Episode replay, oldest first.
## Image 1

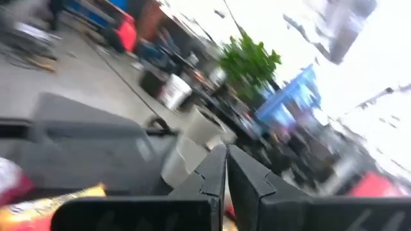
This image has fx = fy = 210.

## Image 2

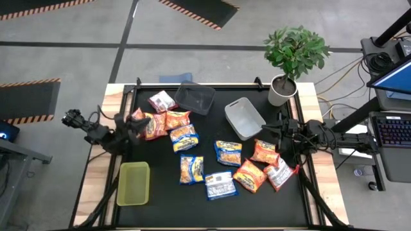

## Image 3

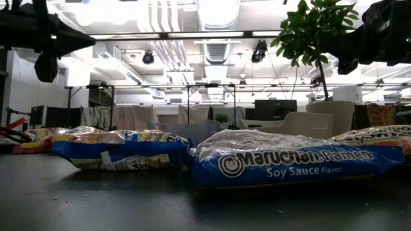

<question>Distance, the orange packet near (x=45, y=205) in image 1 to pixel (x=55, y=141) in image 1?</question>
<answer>7.2 inches</answer>
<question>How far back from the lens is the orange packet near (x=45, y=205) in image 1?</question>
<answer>8.9 inches</answer>
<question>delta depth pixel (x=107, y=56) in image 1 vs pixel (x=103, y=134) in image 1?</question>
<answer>145.2 inches</answer>
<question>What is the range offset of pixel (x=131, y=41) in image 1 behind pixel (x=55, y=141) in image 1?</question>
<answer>161.2 inches</answer>
